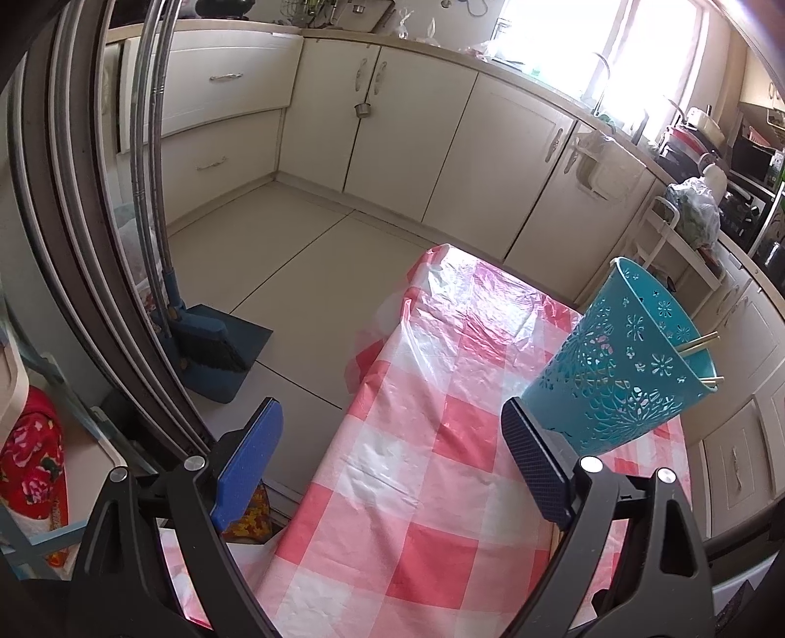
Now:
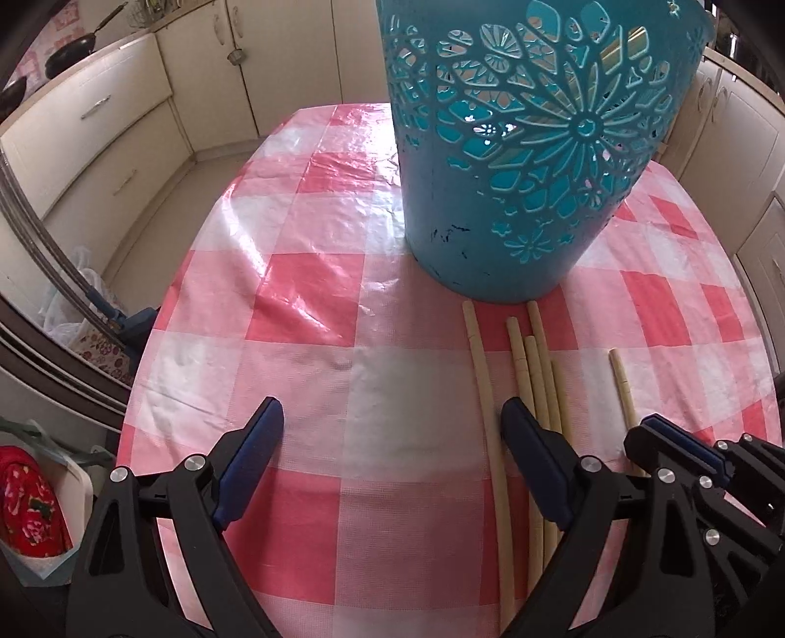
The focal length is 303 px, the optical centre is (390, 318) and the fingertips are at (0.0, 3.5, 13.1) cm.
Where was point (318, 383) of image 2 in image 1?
[472, 489]
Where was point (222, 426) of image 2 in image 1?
[415, 504]
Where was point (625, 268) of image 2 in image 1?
[617, 456]
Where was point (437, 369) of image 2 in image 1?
[526, 494]
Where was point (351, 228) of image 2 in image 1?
[492, 394]
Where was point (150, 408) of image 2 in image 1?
[349, 479]
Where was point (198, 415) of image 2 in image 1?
[397, 494]
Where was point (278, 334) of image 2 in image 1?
[452, 455]
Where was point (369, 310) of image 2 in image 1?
[501, 454]
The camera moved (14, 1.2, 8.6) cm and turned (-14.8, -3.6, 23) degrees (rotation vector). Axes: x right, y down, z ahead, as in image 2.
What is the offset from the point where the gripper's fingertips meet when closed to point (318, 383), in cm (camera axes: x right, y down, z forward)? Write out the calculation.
Match in image 1: (472, 489)
Lens distortion: too large to triangulate
Depth ≈ 12.5 cm
Right of the camera = (x − centre x) × depth ÷ focal length = (318 − 390) × 12.5 ÷ 303 = -3.0 cm
Down from the camera = (y − centre y) × depth ÷ focal length = (383 − 318) × 12.5 ÷ 303 = 2.7 cm
From the fingertips = (right, down, depth) − fingertips = (-3.0, 2.7, 12.5) − (0.0, 3.5, 13.1) = (-3.0, -0.8, -0.6) cm
If I closed now, would that point be between the fingertips? maybe
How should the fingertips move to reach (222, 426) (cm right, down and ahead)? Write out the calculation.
Match in image 1: (415, 504)
Lens distortion: too large to triangulate
Depth ≈ 11.2 cm
Right of the camera ≈ -7.4 cm
Down from the camera ≈ 4.7 cm
From the fingertips = (right, down, depth) − fingertips = (-7.4, 4.7, 11.2) − (0.0, 3.5, 13.1) = (-7.4, 1.2, -1.9) cm
If I closed now, would that point be between the fingertips? no
